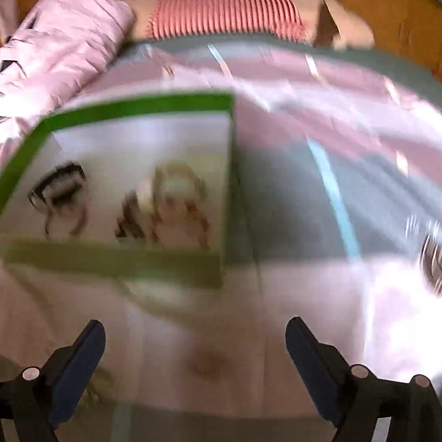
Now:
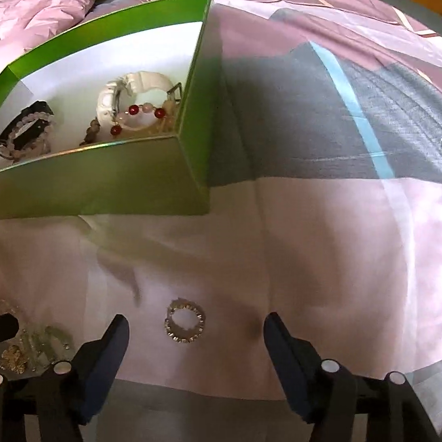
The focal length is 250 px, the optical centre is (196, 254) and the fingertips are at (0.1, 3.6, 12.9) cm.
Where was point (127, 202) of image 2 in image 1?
[159, 275]
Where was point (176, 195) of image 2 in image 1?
[202, 276]
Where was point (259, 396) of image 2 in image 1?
[258, 416]
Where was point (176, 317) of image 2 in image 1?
[196, 362]
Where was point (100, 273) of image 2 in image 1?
[135, 327]
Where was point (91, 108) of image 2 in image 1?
[123, 180]
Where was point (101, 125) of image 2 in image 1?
[141, 210]
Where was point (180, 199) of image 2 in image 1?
[202, 277]
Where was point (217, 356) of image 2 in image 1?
[226, 389]
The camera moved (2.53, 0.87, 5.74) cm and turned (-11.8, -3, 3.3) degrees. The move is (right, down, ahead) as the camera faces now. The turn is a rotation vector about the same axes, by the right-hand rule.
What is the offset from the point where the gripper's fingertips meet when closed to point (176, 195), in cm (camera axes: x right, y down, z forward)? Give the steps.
Same point in image 1: (202, 276)
Lens distortion: small
With the camera's turn undone = (202, 276) rotated by (11.8, 3, -3.3) degrees = (215, 224)
Disparity in x = 215 − 176 = 39 px
Pixels from centre = 215 − 196 = 19 px
Depth = (focal length × move right − pixels from centre × move ahead) ÷ disparity = (250 × 2.53 − 19 × 5.74) ÷ 39 = (632.5 − 109.06) ÷ 39 = 523.44 ÷ 39 = 13.4 cm
Right of the camera = (x − centre x) × depth ÷ focal length = (176 − 196) × 13.4 ÷ 250 = -1.1 cm
Down from the camera = (y − centre y) × depth ÷ focal length = (195 − 254) × 13.4 ÷ 250 = -3.2 cm
Offset = (right, down, depth) − fingertips = (-1.1, -3.2, 13.4) − (0.1, 3.6, 12.9) = (-1.2, -6.8, 0.5) cm
If I closed now, would that point be between the fingertips? no
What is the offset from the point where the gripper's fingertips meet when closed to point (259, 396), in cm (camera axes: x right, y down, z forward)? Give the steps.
Same point in image 1: (258, 416)
Lens distortion: too large to triangulate
Estimated depth ≈ 11.6 cm
Right of the camera ≈ 3.4 cm
Down from the camera ≈ 7.7 cm
Offset = (right, down, depth) − fingertips = (3.4, 7.7, 11.6) − (0.1, 3.6, 12.9) = (3.3, 4.1, -1.3) cm
If I closed now, would that point be between the fingertips? no
